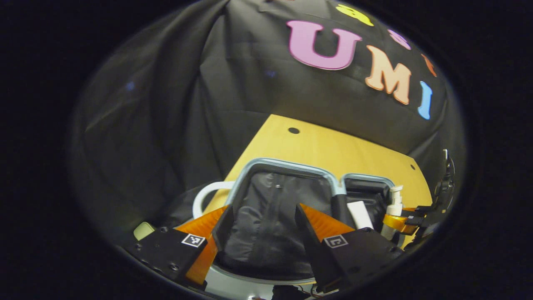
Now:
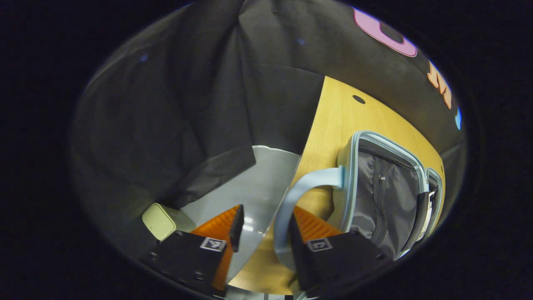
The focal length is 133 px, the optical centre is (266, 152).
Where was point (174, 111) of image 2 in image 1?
[158, 151]
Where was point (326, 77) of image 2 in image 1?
[271, 115]
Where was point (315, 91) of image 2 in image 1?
hidden
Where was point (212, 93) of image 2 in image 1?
[185, 137]
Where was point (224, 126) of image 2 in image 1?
[196, 163]
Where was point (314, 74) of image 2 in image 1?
[261, 114]
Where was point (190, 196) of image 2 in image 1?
[174, 221]
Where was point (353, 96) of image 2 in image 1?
[289, 128]
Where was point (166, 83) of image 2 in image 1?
[152, 130]
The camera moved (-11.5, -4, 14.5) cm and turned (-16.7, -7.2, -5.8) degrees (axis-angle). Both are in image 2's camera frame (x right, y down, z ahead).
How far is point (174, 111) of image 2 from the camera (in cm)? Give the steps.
Match in image 1: (158, 151)
Lens distortion: too large to triangulate
Depth by eye ≈ 34.0 cm
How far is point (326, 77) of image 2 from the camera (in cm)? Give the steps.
Match in image 1: (271, 115)
Lens distortion: too large to triangulate
Depth by eye ≈ 42.7 cm
